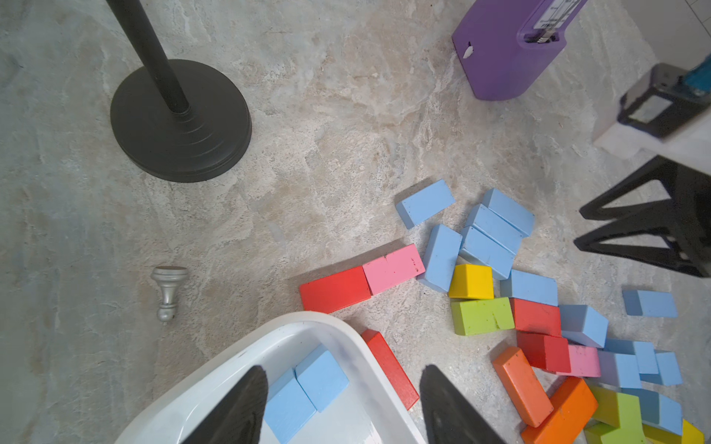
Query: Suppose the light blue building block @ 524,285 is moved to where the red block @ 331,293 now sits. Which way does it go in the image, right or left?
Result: left
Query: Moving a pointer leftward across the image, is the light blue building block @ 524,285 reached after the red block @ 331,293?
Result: no
